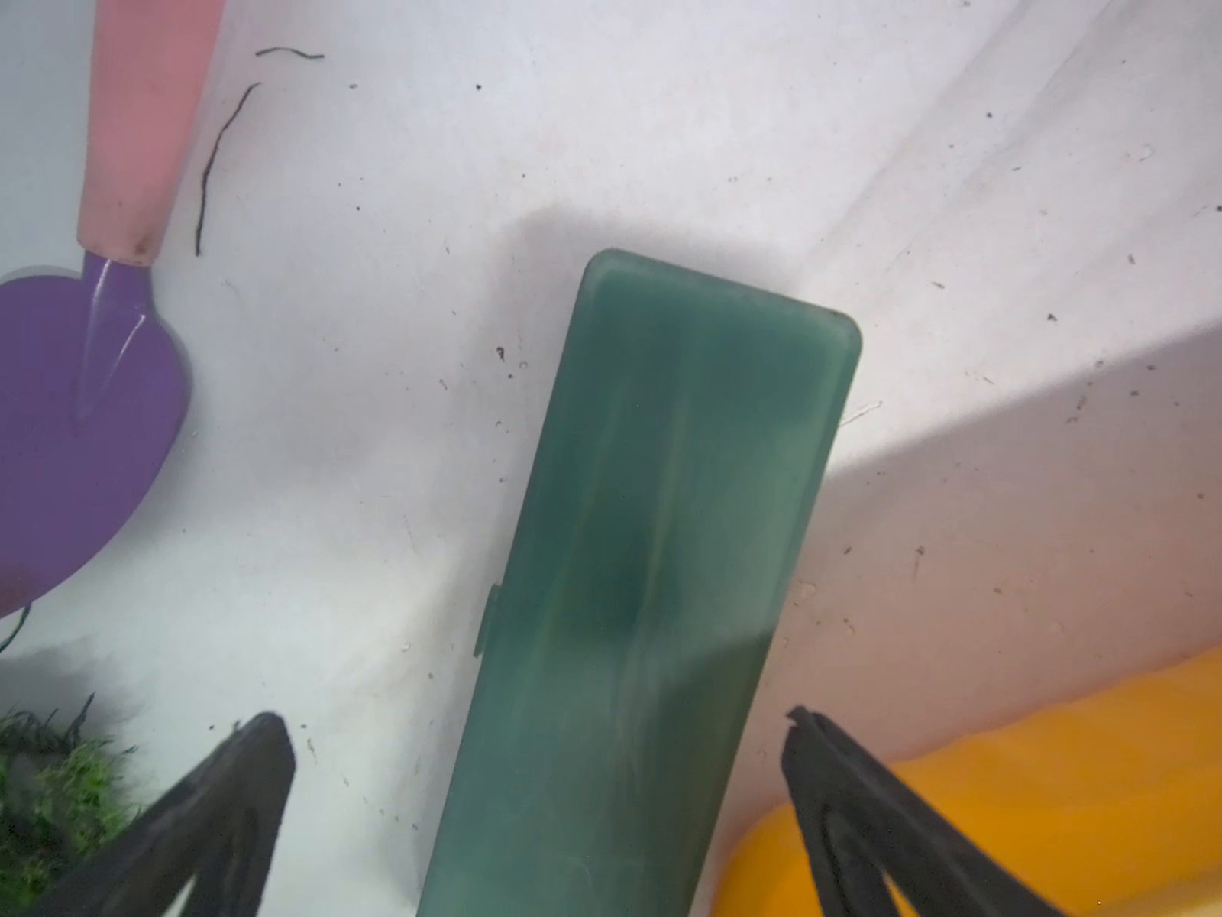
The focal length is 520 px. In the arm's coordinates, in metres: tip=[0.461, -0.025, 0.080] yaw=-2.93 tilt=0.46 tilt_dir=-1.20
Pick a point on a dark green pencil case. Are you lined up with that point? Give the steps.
Dark green pencil case: pixel (657, 516)
Spot straight below the gripper: (558, 664)
Gap right in the image ~ 0.025 m
Gap up in the image ~ 0.036 m
Image right, in the arm's axes = (cos(yaw), sin(yaw)) = (cos(-2.93), sin(-2.93)) = (-0.978, -0.210)
Image up, in the arm's axes = (-sin(yaw), cos(yaw)) = (0.210, -0.978)
Move = gap right * image right + gap up * image up = 0.025 * (-0.978, -0.210) + 0.036 * (0.210, -0.978) = (-0.017, -0.040) m
Goal = tip + move = (0.461, -0.025) + (-0.017, -0.040) = (0.444, -0.065) m
Length of the move = sqrt((-0.017)**2 + (-0.040)**2) = 0.043 m
Lined up (within 0.02 m)? 0.043 >= 0.02, so no
